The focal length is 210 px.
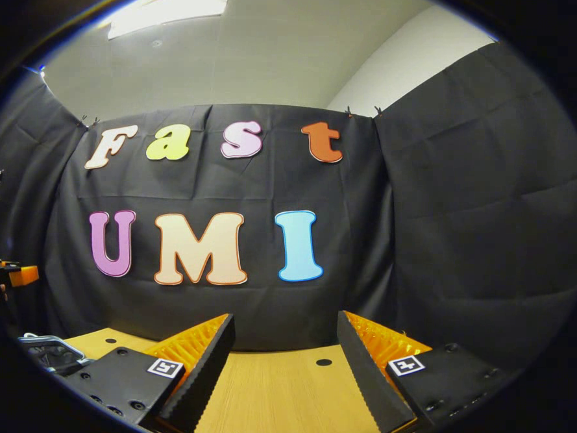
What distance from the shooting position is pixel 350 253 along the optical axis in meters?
0.792

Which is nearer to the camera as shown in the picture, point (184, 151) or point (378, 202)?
point (184, 151)

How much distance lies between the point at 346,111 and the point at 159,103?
2198 mm

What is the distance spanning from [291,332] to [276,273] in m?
0.269

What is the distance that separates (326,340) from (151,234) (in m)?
0.834

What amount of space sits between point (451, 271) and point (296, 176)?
0.774 metres

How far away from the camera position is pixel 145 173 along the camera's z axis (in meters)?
0.734

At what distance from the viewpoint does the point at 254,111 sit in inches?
37.77

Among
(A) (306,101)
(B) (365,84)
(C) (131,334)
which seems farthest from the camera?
(A) (306,101)

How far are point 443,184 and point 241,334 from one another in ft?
3.367

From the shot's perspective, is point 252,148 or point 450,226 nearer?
point 450,226

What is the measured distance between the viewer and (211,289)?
0.666m

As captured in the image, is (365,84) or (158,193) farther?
(365,84)

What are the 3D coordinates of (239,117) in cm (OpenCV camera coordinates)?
(-25.0, -57.8, 92.9)

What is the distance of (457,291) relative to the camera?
20.42 inches

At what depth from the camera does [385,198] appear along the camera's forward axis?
3.034ft

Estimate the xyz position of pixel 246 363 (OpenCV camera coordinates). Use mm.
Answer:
(-147, 585, 547)

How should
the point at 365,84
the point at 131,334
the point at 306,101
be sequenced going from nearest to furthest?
the point at 131,334 → the point at 365,84 → the point at 306,101

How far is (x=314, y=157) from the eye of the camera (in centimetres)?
92.0

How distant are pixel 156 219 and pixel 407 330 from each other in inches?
46.31

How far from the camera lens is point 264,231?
2.537 ft

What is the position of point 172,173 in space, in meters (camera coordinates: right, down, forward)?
(-0.487, -0.212, 0.764)

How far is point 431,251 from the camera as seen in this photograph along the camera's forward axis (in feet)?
2.222
